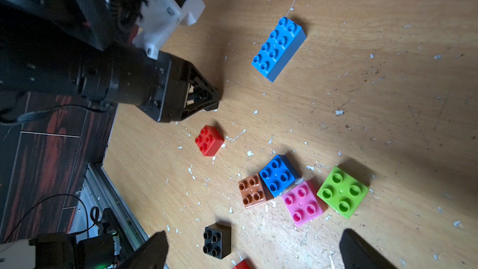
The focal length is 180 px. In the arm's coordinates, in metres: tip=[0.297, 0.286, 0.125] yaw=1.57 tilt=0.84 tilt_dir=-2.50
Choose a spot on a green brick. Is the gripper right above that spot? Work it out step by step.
Green brick: at (342, 191)
Spot straight below the gripper: (305, 209)
Offset right in the image ≈ 0.032 m
Offset up in the image ≈ 0.018 m
Image right, in the arm's axes = (cos(yaw), sin(yaw)) = (cos(1.57), sin(1.57)) = (0.001, 1.000)
Image up, in the arm's axes = (-sin(yaw), cos(yaw)) = (-1.000, 0.001)
Move = offset right * image right + offset up * image up = 0.032 * (0.001, 1.000) + 0.018 * (-1.000, 0.001) = (-0.018, 0.032) m
Target = tip + move = (0.297, 0.286) + (-0.018, 0.032) = (0.279, 0.318) m
Length of the move = sqrt((-0.018)^2 + 0.032^2) = 0.037 m
Lined up (within 0.02 m)? 0.037 >= 0.02, so no
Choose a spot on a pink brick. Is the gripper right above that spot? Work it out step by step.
Pink brick: at (300, 201)
Spot straight below the gripper: (305, 209)
Offset right in the image ≈ -0.006 m
Offset up in the image ≈ 0.007 m
Image right, in the arm's axes = (cos(yaw), sin(yaw)) = (cos(1.57), sin(1.57)) = (0.001, 1.000)
Image up, in the arm's axes = (-sin(yaw), cos(yaw)) = (-1.000, 0.001)
Move = offset right * image right + offset up * image up = -0.006 * (0.001, 1.000) + 0.007 * (-1.000, 0.001) = (-0.007, -0.006) m
Target = tip + move = (0.297, 0.286) + (-0.007, -0.006) = (0.290, 0.280) m
Length of the move = sqrt((-0.007)^2 + (-0.006)^2) = 0.009 m
Lined up (within 0.02 m)? 0.009 < 0.02, so yes
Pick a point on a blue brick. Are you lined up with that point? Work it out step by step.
Blue brick: at (288, 36)
Spot straight below the gripper: (305, 209)
Offset right in the image ≈ -0.012 m
Offset up in the image ≈ 0.177 m
Image right, in the arm's axes = (cos(yaw), sin(yaw)) = (cos(1.57), sin(1.57)) = (0.001, 1.000)
Image up, in the arm's axes = (-sin(yaw), cos(yaw)) = (-1.000, 0.001)
Move = offset right * image right + offset up * image up = -0.012 * (0.001, 1.000) + 0.177 * (-1.000, 0.001) = (-0.177, -0.012) m
Target = tip + move = (0.297, 0.286) + (-0.177, -0.012) = (0.120, 0.274) m
Length of the move = sqrt((-0.177)^2 + (-0.012)^2) = 0.177 m
Lined up (within 0.02 m)? 0.177 >= 0.02, so no
